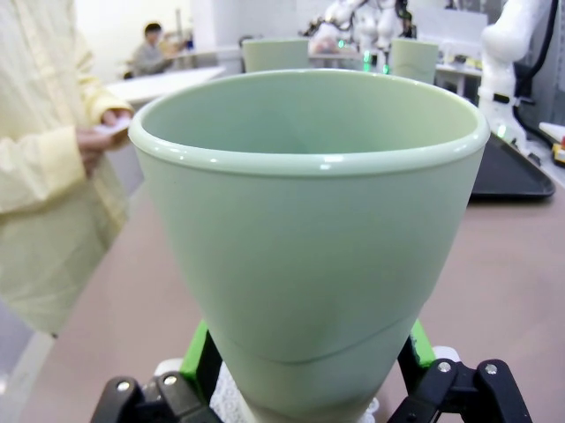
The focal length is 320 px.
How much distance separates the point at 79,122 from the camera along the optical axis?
46.0 centimetres

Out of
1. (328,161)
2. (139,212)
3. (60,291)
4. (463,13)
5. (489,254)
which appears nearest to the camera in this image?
(328,161)

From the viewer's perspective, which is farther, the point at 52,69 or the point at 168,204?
the point at 52,69

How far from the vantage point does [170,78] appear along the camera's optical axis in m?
1.312

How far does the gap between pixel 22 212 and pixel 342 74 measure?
1.565ft

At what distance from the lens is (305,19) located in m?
4.259

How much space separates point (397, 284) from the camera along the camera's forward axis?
0.212ft

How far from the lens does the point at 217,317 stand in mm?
77

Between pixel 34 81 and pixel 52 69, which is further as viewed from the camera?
pixel 52 69

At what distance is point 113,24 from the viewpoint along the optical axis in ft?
12.453

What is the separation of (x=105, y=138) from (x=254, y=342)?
1.461 ft

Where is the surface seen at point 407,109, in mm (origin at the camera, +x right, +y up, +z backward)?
(40, 35, -95)

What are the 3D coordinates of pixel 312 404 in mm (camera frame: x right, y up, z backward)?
(10, -64, -97)

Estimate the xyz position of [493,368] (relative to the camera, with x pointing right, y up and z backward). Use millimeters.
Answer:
(71, -51, -84)

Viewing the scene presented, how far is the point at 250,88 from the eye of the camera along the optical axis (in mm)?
107

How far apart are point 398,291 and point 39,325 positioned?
65.5cm

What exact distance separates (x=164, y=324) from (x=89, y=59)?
0.646m

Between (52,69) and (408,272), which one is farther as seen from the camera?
(52,69)

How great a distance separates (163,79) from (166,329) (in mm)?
1399

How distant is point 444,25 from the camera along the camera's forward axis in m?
1.856

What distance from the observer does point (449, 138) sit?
0.267 feet

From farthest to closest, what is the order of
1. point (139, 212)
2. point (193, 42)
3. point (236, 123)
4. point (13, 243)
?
point (193, 42), point (13, 243), point (139, 212), point (236, 123)

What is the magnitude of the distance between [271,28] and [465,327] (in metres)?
5.124
